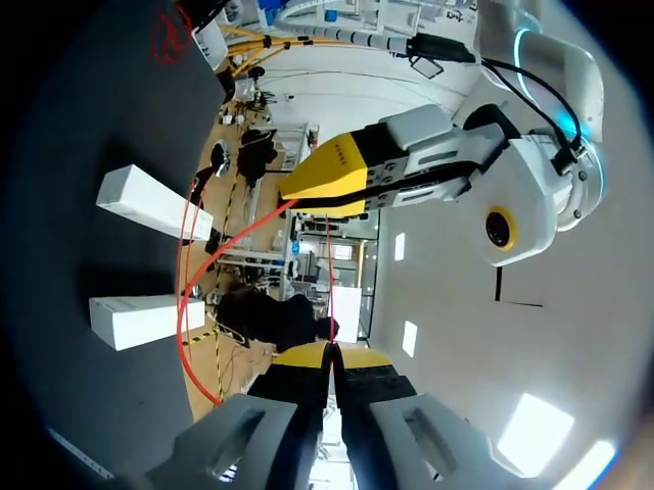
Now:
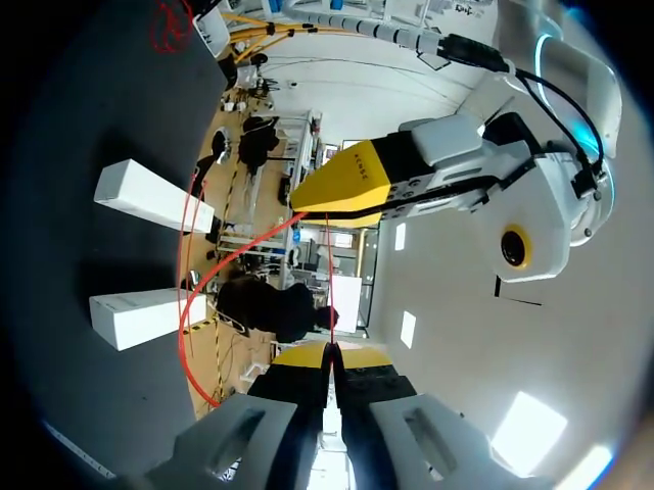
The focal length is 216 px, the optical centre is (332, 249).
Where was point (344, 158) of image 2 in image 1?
[326, 149]
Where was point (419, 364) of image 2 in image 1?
[421, 373]
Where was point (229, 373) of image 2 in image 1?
[230, 385]
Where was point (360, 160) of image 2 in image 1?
[340, 149]
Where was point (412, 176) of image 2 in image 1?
[387, 159]
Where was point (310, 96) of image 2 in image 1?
[307, 109]
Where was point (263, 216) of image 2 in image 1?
[262, 229]
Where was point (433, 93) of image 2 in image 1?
[428, 102]
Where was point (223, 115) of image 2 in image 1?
[221, 128]
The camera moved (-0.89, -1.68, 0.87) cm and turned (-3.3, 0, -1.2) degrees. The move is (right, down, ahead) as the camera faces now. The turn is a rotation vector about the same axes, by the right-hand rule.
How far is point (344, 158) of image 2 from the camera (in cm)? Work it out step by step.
Same point in image 1: (326, 149)
Lens distortion: too large to triangulate
Depth by eye ≈ 9.4 cm
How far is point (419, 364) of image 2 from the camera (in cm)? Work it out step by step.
Same point in image 1: (421, 373)
Lens distortion: too large to triangulate
Depth by eye ≈ 276.6 cm
